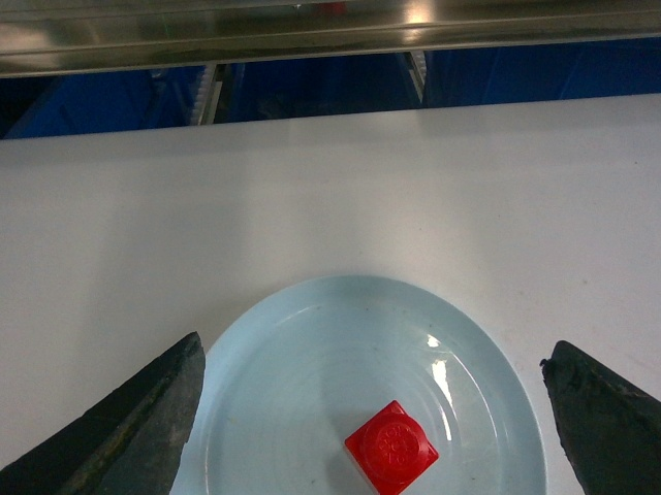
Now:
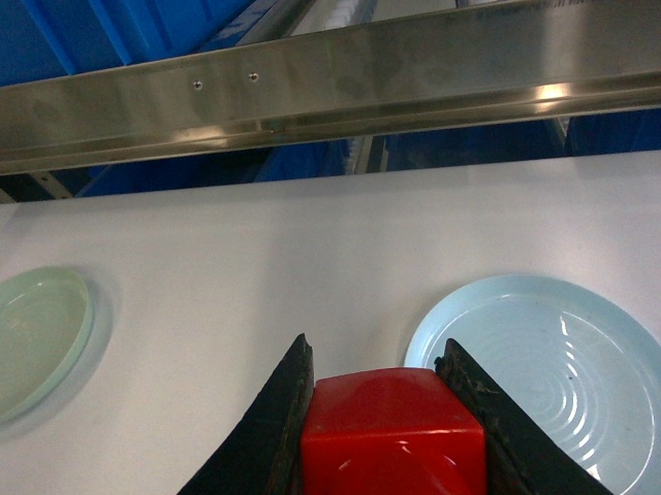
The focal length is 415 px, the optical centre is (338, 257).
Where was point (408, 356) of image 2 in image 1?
hidden
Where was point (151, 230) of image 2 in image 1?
out of view
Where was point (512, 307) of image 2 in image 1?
[337, 318]
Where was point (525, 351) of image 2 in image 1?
[351, 380]
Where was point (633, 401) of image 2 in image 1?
[478, 437]
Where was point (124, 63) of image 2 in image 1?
out of view
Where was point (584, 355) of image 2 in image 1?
[422, 378]
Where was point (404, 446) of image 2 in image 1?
moved
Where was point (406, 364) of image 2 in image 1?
hidden
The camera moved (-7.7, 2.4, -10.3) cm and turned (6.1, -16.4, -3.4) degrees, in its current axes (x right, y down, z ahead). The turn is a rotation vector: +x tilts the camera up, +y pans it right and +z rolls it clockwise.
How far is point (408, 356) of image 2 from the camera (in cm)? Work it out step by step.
Match in image 1: hidden, so can't triangulate
Depth ≈ 32.2 cm
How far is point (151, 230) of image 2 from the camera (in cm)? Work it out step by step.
Match in image 1: out of view, so can't triangulate
Depth ≈ 51.1 cm
